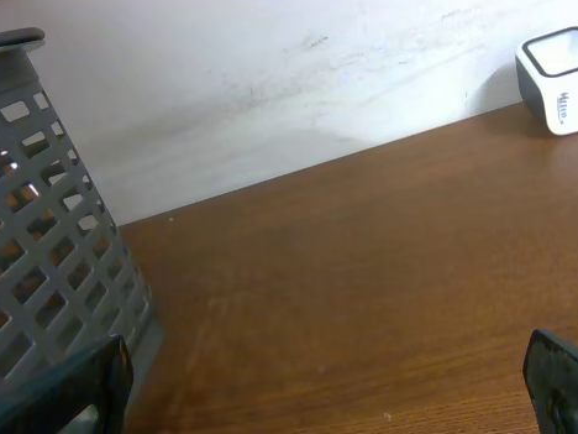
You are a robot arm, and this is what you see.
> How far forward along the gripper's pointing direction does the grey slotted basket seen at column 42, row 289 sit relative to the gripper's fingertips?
141 mm
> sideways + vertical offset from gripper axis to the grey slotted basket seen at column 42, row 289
left 190 mm, down 89 mm
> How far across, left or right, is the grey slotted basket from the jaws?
left 190 mm
